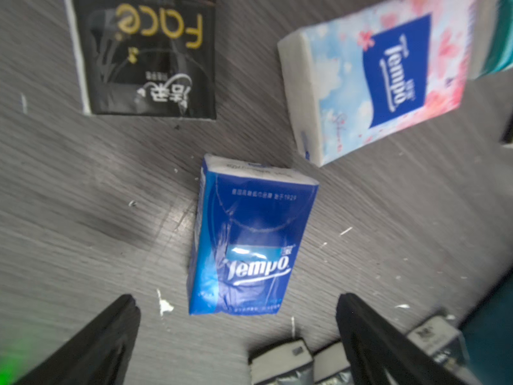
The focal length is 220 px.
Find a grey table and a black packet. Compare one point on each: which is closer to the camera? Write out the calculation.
Grey table: at (36, 200), depth ≈ 9.9 cm
Black packet: at (149, 56), depth ≈ 7.2 cm
Depths: 7.2 < 9.9
Closer: black packet
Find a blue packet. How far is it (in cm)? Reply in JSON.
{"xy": [249, 240], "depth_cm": 9.0}
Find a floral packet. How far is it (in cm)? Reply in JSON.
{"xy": [379, 83], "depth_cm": 8.5}
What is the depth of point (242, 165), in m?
0.103
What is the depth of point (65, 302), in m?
0.119
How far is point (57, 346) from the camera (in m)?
0.128
